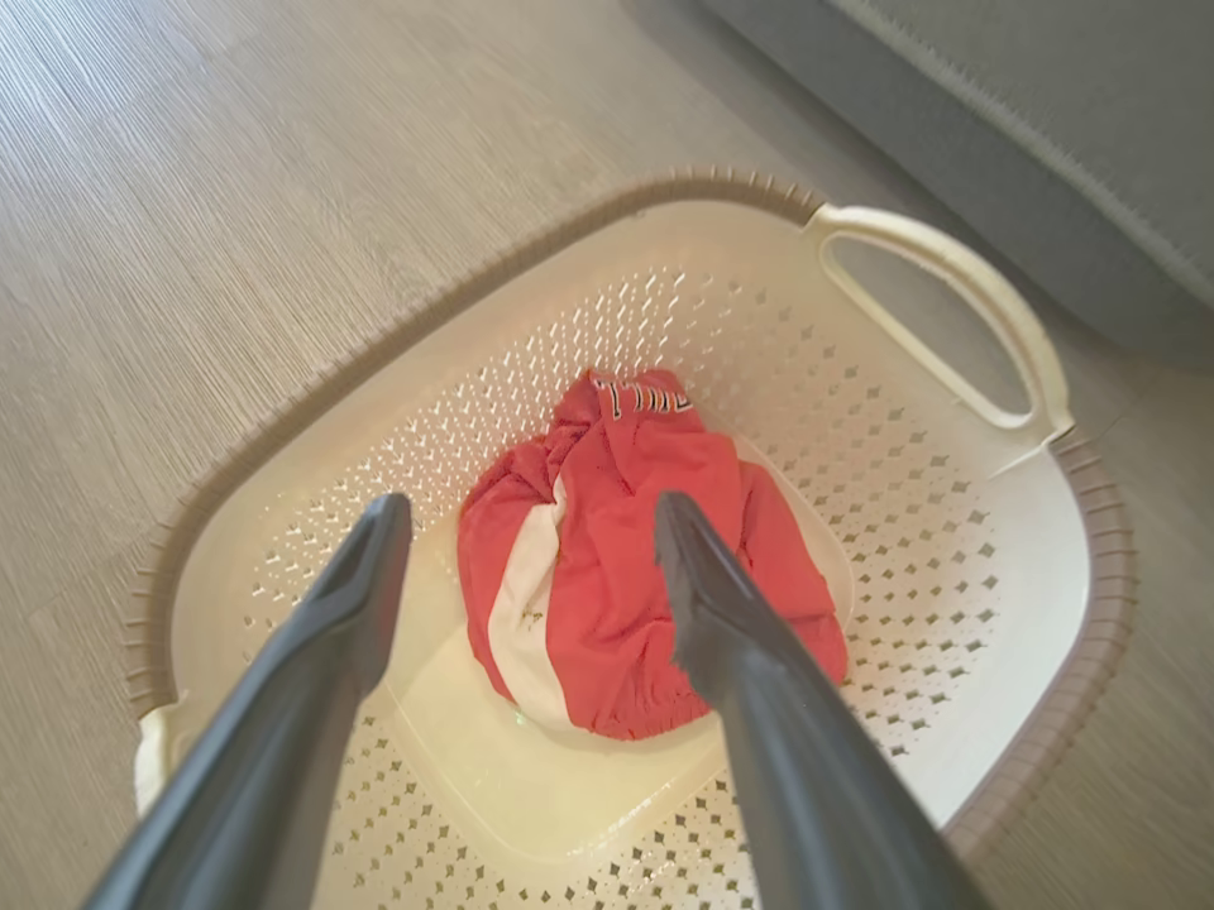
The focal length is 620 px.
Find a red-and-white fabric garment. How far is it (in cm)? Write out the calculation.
Pixel: (569, 617)
Endpoints: (582, 379), (681, 724)
Size in pixels = √((681 − 582)² + (724 − 379)²) = 359 px
Actual size ≈ 17.4 cm
Depth = focal length × actual size ÷ size in pixels = 620 × 17.4 ÷ 359 = 30.1 cm
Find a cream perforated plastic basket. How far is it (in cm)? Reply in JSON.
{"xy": [956, 507], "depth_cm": 25.1}
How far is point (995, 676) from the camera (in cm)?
20.7
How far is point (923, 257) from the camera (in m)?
0.209
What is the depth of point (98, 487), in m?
0.366
